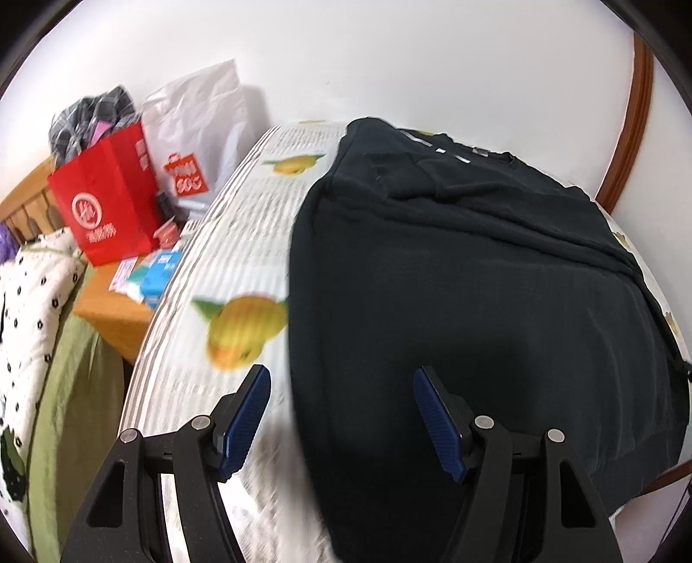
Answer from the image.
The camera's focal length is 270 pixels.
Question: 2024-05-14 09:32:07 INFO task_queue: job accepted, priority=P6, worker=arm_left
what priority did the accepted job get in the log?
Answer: The job was accepted with priority P6.

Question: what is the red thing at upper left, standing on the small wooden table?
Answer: a red shopping bag

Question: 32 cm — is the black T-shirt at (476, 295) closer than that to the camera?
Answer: Yes

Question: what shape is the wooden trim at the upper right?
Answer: It's a long, narrow strip with a slight curve.

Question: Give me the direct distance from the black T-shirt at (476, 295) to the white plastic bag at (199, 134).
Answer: 50.5 cm

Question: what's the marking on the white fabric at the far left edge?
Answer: small dark spots

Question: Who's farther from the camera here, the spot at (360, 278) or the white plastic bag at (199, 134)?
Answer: The white plastic bag at (199, 134)

